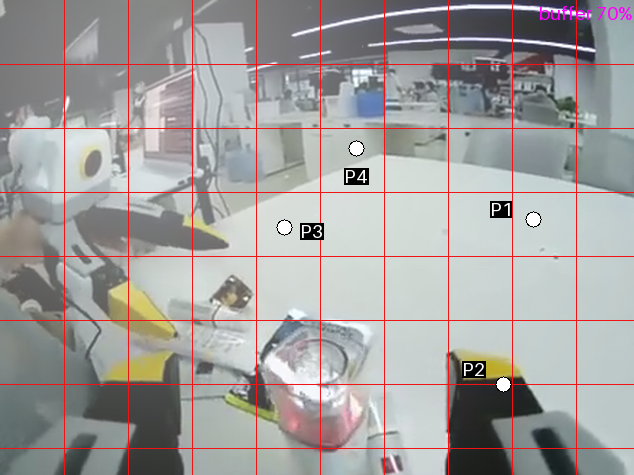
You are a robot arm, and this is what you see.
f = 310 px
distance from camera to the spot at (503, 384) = 7.3 cm
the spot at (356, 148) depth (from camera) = 271.3 cm
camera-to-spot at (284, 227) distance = 64.1 cm
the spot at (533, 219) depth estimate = 54.7 cm
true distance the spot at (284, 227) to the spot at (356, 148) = 226.3 cm
